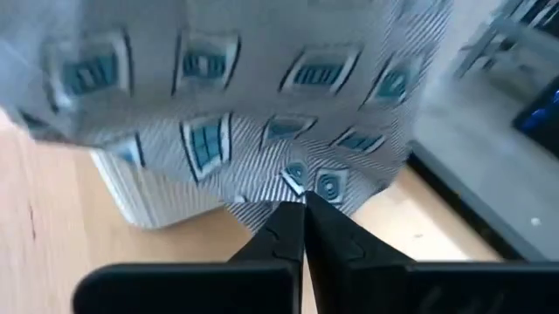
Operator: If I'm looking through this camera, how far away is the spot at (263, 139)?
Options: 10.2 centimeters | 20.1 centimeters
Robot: 10.2 centimeters
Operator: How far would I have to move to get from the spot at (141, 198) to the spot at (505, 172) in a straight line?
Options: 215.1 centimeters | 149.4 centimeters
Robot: 215.1 centimeters
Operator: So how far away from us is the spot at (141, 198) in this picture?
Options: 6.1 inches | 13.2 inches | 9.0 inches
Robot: 6.1 inches
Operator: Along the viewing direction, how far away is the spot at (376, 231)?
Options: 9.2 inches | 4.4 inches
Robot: 9.2 inches
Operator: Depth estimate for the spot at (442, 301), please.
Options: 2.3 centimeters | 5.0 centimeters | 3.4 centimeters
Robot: 3.4 centimeters
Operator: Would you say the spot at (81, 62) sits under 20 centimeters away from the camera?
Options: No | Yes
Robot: Yes
